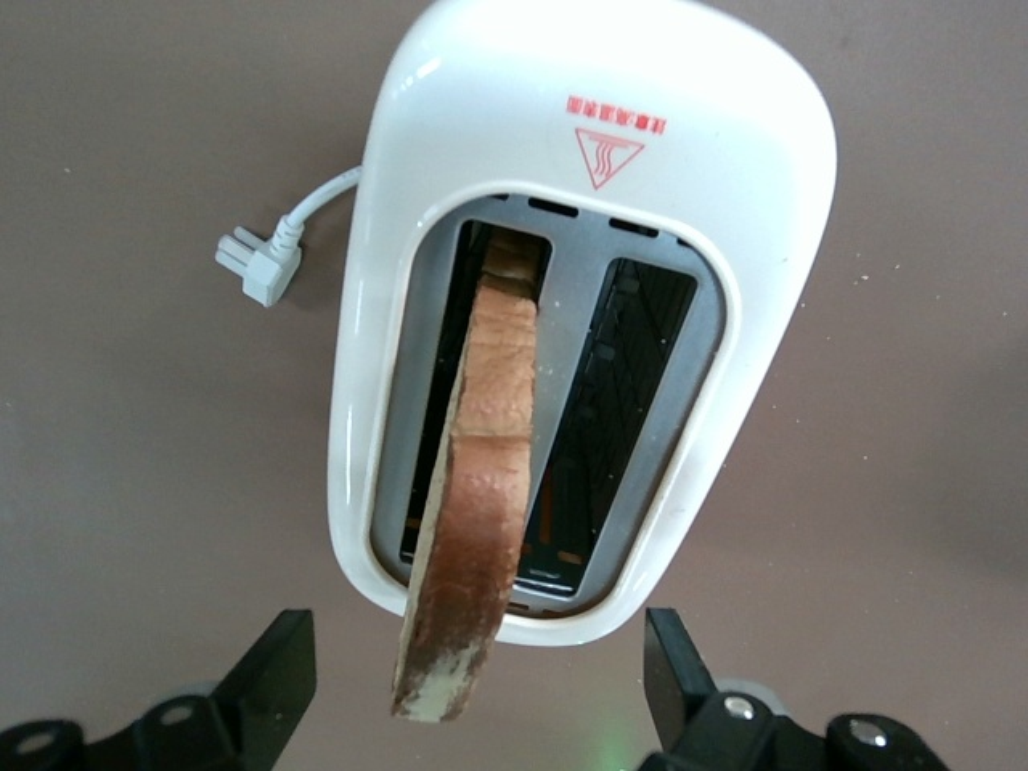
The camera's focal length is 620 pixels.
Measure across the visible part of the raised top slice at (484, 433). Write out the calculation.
True size ≈ 13.4 cm
Edges: (441, 722), (514, 240)
Size in pixels = √((514 - 441)² + (722 - 240)²) = 487 px
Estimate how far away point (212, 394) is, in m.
0.390
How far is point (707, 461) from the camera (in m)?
0.197
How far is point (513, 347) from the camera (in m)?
0.160
